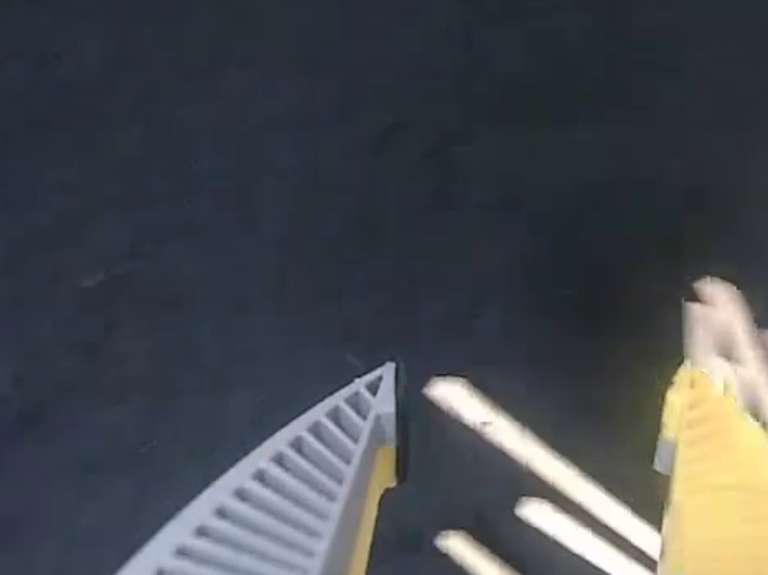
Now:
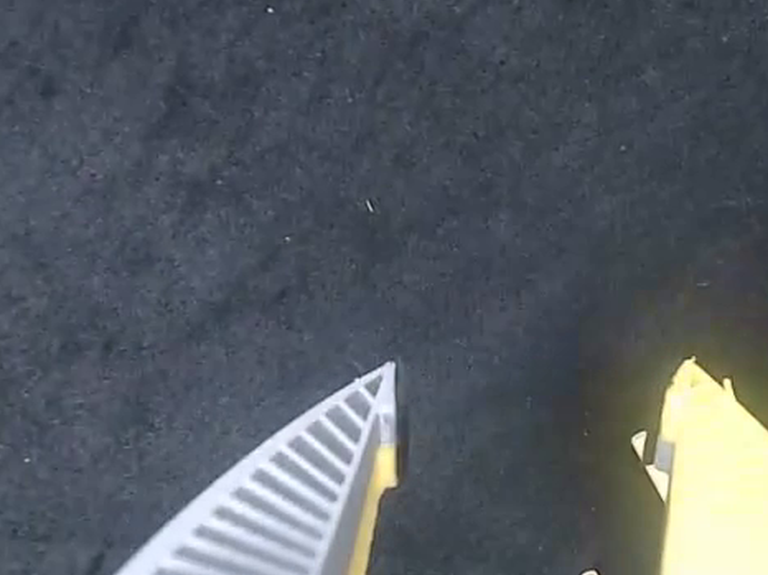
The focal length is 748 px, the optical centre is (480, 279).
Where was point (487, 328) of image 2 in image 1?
[255, 354]
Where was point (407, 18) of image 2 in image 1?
[43, 101]
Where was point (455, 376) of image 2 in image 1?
[247, 410]
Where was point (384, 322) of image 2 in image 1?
[158, 390]
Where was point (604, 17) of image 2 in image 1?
[223, 14]
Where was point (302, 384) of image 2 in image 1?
[111, 480]
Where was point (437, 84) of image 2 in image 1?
[99, 149]
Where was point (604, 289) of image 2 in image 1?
[346, 268]
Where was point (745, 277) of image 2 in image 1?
[475, 197]
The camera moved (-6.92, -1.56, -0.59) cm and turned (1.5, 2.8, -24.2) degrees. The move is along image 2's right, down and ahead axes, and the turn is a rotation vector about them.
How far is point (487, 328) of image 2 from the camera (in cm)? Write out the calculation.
Match in image 1: (255, 354)
Lens distortion: small
Without the rotation = (255, 354) rotated by (-1.5, -2.8, 24.2) degrees = (200, 266)
Shift in x = 200 - 487 = -287 px
Pixels from centre = 200 - 480 = -280 px
Depth = (focal length × move right - pixels from centre × move ahead) / shift = (748 × (-6.92) - (-280) × (-0.59)) / (-287) = (-5176.16 - 165.2) / (-287) = -5341.36 / (-287) = 18.6 cm
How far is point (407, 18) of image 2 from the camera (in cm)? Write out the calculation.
Match in image 1: (43, 101)
Lens distortion: small
Without the rotation = (43, 101) rotated by (-1.5, -2.8, 24.2) degrees = (109, -57)
Shift in x = 109 - 407 = -298 px
Pixels from centre = 109 - 480 = -371 px
Depth = (focal length × move right - pixels from centre × move ahead) / shift = (748 × (-6.92) - (-371) × (-0.59)) / (-298) = (-5176.16 - 218.89) / (-298) = -5395.05 / (-298) = 18.1 cm
